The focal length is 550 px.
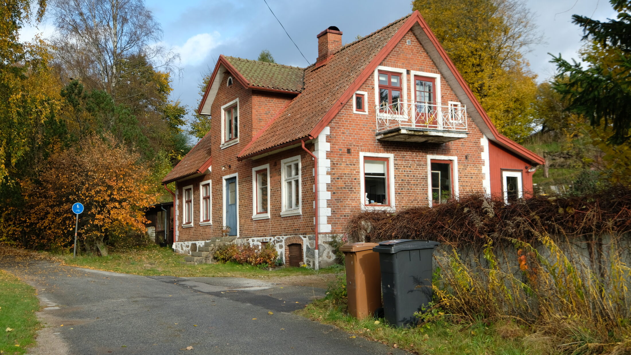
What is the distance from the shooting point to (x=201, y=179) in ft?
80.7

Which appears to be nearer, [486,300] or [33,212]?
[486,300]

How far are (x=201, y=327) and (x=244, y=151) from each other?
40.4ft

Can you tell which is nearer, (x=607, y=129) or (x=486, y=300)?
(x=486, y=300)

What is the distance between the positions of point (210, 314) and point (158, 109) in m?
36.7

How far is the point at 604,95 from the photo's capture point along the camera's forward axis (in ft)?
24.4

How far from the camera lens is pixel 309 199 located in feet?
55.8

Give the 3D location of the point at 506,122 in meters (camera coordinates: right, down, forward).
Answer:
(10.86, -3.14, 31.08)

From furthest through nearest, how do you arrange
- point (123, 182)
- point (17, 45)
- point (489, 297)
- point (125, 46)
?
point (125, 46) → point (123, 182) → point (17, 45) → point (489, 297)

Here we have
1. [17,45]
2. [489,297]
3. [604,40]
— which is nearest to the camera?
[489,297]

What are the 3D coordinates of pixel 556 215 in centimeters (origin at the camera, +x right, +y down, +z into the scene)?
(302, 47, 684)

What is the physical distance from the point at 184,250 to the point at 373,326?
1969cm

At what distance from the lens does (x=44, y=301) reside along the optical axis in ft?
35.9

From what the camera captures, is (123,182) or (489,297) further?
(123,182)

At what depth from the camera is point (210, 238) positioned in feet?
75.1

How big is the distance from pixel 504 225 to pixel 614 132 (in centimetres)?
232

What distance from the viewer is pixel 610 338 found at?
5.63m

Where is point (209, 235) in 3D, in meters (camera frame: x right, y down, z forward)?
(-4.55, 2.48, 23.41)

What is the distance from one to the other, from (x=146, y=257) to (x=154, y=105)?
21.1 m

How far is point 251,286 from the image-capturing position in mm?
13188

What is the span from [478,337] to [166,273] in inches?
482

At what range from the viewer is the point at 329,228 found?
54.3 feet

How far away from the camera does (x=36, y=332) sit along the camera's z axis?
7.73 meters
